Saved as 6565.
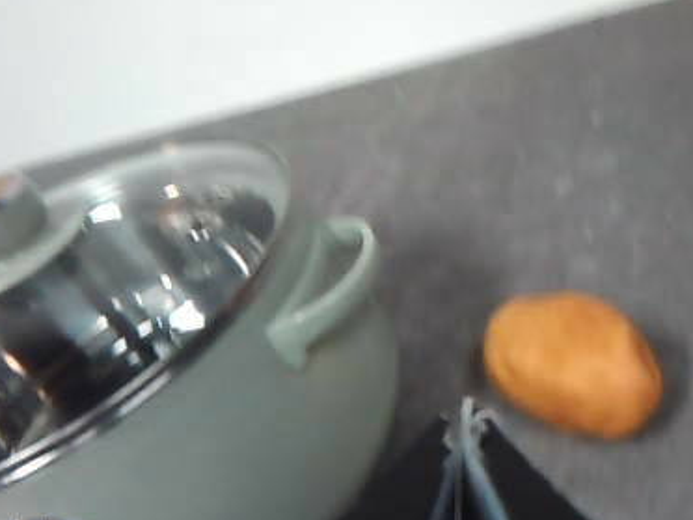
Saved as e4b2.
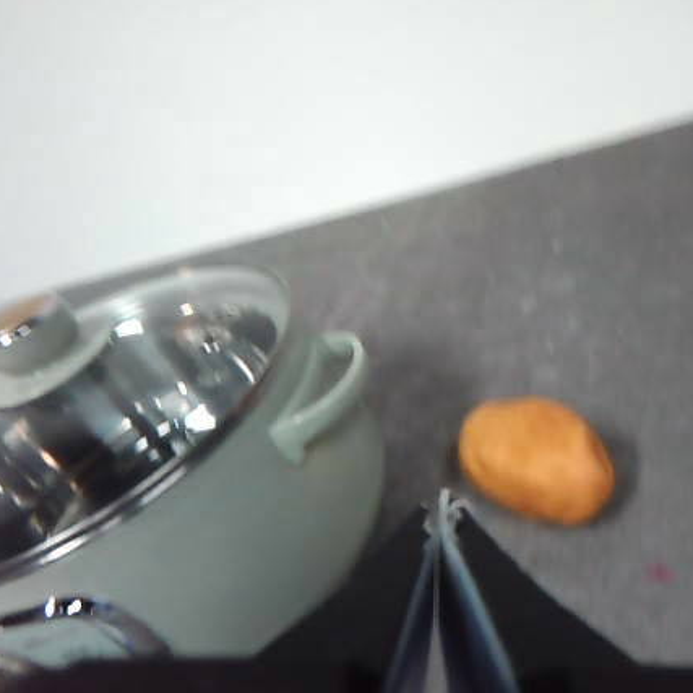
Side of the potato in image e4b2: right.
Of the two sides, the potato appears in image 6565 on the right.
